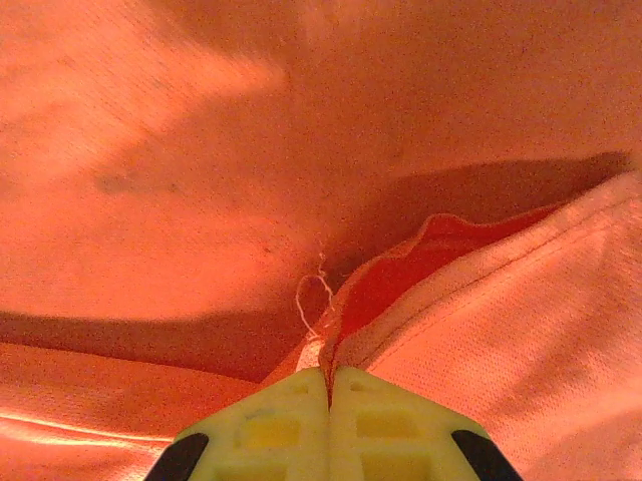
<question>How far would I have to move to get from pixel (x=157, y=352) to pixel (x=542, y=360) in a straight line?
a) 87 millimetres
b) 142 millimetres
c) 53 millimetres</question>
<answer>b</answer>
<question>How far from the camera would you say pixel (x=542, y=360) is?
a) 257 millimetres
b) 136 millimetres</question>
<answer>b</answer>
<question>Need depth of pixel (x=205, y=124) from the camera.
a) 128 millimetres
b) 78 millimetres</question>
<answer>a</answer>
